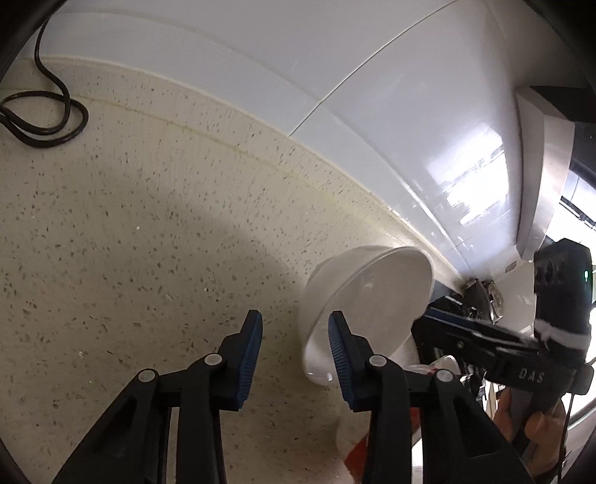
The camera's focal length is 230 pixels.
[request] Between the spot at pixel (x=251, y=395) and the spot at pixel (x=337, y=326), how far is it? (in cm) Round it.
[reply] Roughly 7 cm.
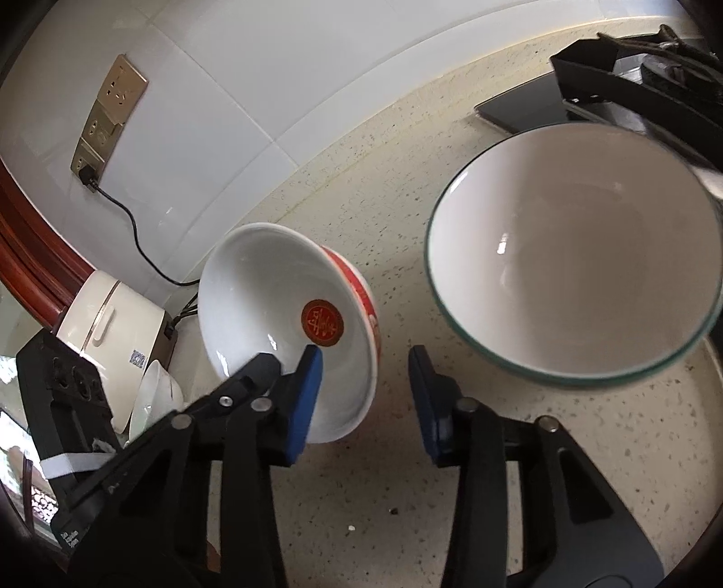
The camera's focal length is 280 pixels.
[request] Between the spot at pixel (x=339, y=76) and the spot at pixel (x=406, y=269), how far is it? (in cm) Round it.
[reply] Roughly 26 cm.
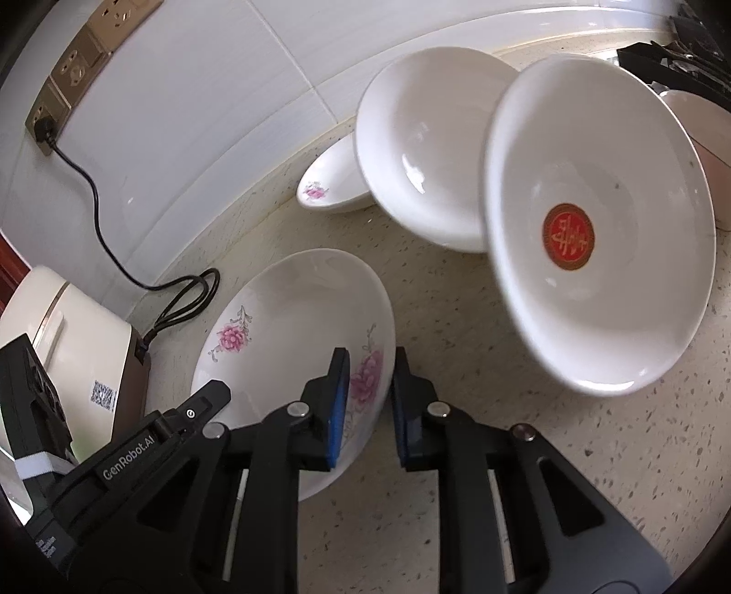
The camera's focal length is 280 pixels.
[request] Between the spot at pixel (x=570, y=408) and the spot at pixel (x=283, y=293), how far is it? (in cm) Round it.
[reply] Roughly 17 cm.
